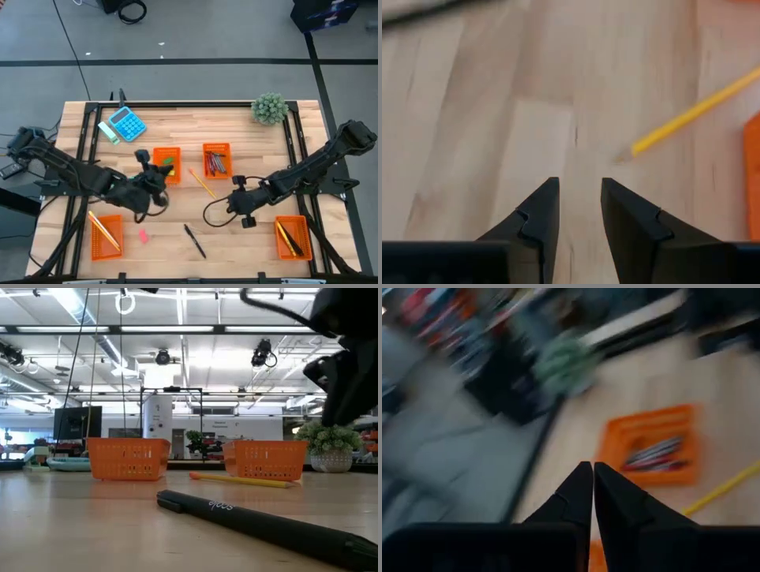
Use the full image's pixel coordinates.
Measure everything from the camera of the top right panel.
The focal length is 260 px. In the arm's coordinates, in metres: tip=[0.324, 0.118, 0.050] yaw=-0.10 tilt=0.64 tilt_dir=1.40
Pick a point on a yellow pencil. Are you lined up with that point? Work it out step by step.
Yellow pencil: at (710, 100)
Going straight down, the gripper lands at: (570, 198)
Gap right in the picture ≈ 0.105 m
Gap up in the picture ≈ 0.071 m
Picture right, in the arm's axes = (cos(yaw), sin(yaw)) = (cos(-0.10), sin(-0.10)) = (0.995, -0.100)
Picture up, in the arm's axes = (-sin(yaw), cos(yaw)) = (0.100, 0.995)
Move = gap right × picture right + gap up × picture up = 0.105 × (0.995, -0.100) + 0.071 × (0.100, 0.995) = (0.112, 0.060) m
Goal = tip + move = (0.324, 0.118) + (0.112, 0.060) = (0.436, 0.178) m
Length of the move = √(0.112² + 0.060²) = 0.127 m
Lined up (within 0.02 m)? 0.127 ≥ 0.02, so no
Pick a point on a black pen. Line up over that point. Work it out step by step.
Black pen: at (404, 18)
Going straight down, the gripper lands at: (570, 198)
Gap right in the picture ≈ -0.125 m
Gap up in the picture ≈ 0.131 m
Picture right, in the arm's axes = (cos(yaw), sin(yaw)) = (cos(-0.10), sin(-0.10)) = (0.995, -0.100)
Picture up, in the arm's axes = (-sin(yaw), cos(yaw)) = (0.100, 0.995)
Move = gap right × picture right + gap up × picture up = -0.125 × (0.995, -0.100) + 0.131 × (0.100, 0.995) = (-0.111, 0.143) m
Goal = tip + move = (0.324, 0.118) + (-0.111, 0.143) = (0.213, 0.261) m
Length of the move = √((-0.111)² + 0.143²) = 0.181 m
Already lined up (within 0.02 m)? 0.181 ≥ 0.02, so no
